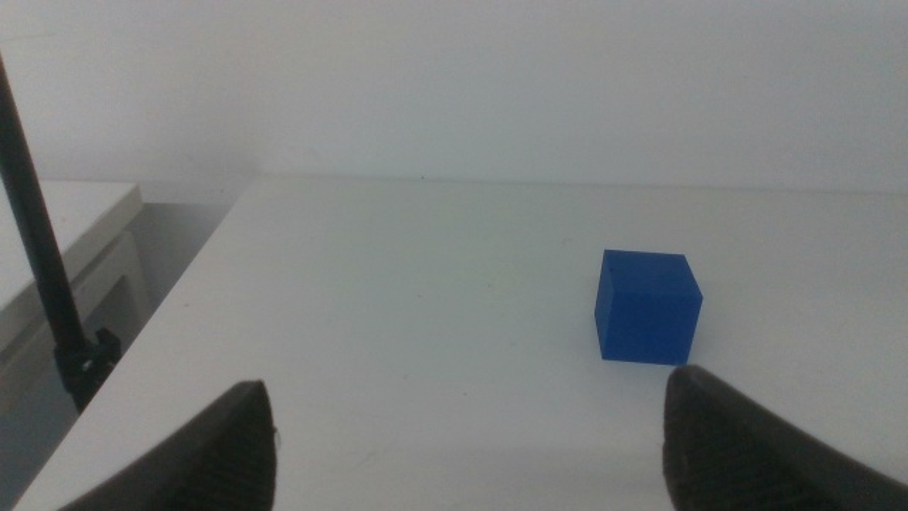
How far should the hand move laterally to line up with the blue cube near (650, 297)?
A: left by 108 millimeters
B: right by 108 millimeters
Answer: B: right by 108 millimeters
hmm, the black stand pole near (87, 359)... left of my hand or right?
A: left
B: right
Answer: A: left
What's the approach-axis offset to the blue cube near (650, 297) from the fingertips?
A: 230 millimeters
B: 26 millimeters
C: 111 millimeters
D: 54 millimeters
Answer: A: 230 millimeters
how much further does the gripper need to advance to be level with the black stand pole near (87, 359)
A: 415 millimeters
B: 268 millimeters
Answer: B: 268 millimeters
